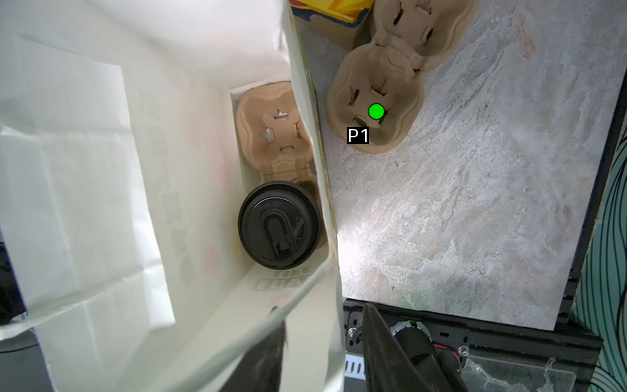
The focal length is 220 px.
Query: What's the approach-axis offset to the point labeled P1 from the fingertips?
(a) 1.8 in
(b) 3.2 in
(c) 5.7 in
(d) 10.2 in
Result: (d)
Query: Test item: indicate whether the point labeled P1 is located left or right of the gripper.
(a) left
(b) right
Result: (b)
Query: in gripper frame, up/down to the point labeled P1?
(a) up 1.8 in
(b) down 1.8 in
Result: (a)
